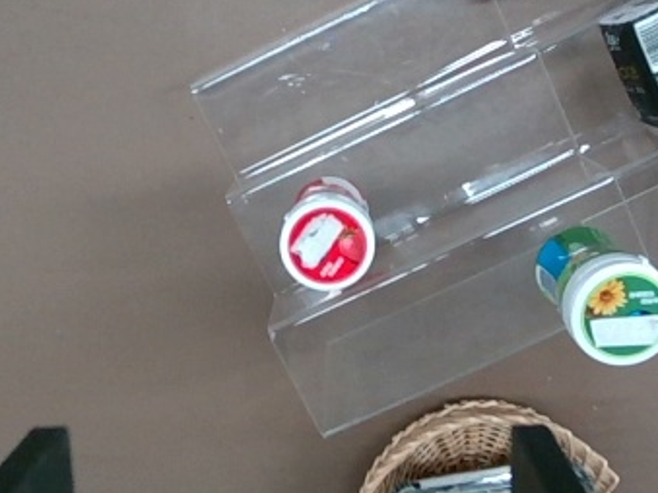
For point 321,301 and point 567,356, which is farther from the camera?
Point 567,356.
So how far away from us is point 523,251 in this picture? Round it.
54 centimetres.
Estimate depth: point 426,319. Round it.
54 centimetres.
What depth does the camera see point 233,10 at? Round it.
55 centimetres.
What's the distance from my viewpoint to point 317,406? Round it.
50 centimetres.
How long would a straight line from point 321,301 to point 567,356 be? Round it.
23 centimetres.
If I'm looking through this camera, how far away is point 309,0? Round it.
55 centimetres.
